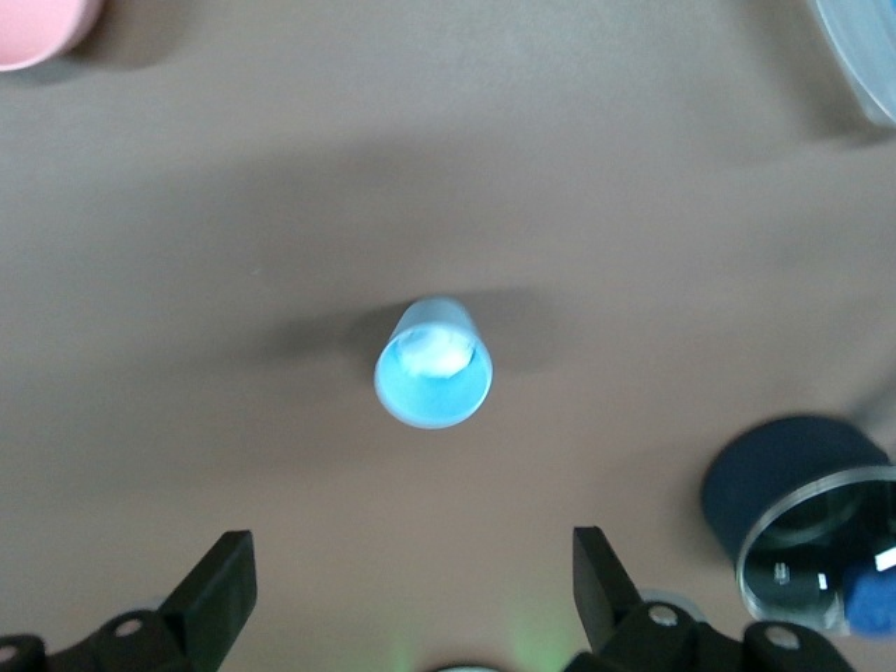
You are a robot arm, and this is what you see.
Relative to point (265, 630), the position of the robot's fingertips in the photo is higher.
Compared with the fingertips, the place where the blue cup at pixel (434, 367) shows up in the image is higher.
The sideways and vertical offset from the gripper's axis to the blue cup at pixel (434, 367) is 0 millimeters to the right and 7 millimeters up.
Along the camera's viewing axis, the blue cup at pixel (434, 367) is 420 millimeters out.
